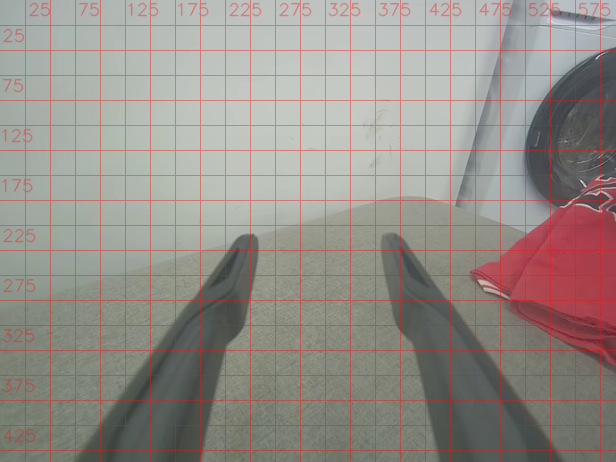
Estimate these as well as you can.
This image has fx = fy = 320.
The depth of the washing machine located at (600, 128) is 94.8cm.
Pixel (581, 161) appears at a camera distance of 101.1cm.
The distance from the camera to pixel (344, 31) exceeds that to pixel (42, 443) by 39.1cm.
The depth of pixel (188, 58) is 43.0cm.
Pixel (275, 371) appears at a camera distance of 22.4cm.
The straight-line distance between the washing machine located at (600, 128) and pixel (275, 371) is 131.5cm.
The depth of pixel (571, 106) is 91.3cm.
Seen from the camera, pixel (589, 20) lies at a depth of 81.1cm.
